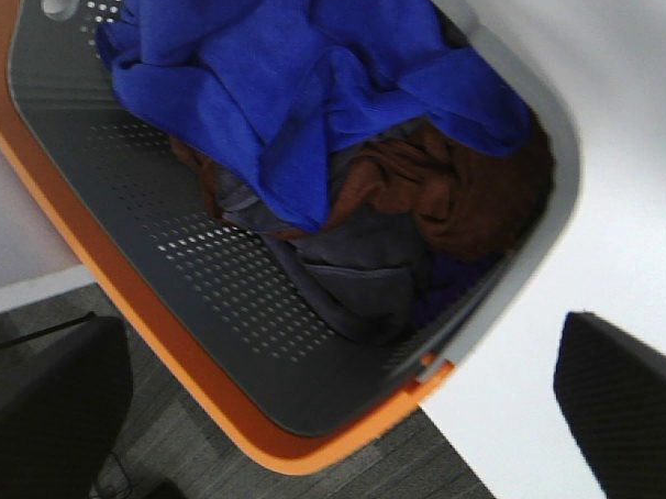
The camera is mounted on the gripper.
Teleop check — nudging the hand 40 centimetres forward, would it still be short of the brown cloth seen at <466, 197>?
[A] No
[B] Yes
A
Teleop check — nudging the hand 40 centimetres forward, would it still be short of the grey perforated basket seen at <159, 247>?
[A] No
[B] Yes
A
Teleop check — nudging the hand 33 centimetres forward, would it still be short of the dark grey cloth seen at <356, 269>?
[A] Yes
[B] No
B
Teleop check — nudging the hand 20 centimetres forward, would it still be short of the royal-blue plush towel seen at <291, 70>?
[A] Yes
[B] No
A
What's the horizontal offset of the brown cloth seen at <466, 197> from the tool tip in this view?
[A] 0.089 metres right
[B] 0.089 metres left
A
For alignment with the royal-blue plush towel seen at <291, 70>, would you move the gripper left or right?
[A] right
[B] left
B
